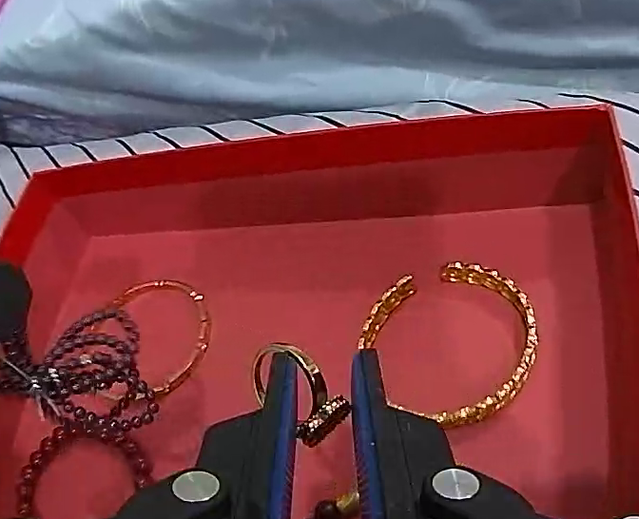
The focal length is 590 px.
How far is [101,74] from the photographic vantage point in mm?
385

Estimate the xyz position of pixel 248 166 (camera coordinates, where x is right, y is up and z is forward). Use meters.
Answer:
(-0.026, 0.034, 0.216)

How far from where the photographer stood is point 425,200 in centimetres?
21.2

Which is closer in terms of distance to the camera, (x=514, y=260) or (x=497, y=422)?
(x=497, y=422)

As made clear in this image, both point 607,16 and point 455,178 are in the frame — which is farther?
point 607,16

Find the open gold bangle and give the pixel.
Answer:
(474,339)

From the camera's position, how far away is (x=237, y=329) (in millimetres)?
222

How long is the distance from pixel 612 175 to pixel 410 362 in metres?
0.089

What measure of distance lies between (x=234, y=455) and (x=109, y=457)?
5.64 inches

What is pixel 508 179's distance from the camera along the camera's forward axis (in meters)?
0.196

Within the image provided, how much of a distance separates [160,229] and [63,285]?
0.184ft

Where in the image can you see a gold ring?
(317,377)

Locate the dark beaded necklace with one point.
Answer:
(94,396)

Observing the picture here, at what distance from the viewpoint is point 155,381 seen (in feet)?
0.724

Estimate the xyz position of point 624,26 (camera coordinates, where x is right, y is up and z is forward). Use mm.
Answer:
(163, 123, 267)

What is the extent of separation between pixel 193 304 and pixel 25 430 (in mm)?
96

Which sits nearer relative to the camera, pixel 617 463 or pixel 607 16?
pixel 617 463

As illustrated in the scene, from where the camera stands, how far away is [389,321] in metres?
0.203

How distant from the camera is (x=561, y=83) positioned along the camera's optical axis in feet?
1.008

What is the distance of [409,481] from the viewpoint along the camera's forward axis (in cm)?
8.5
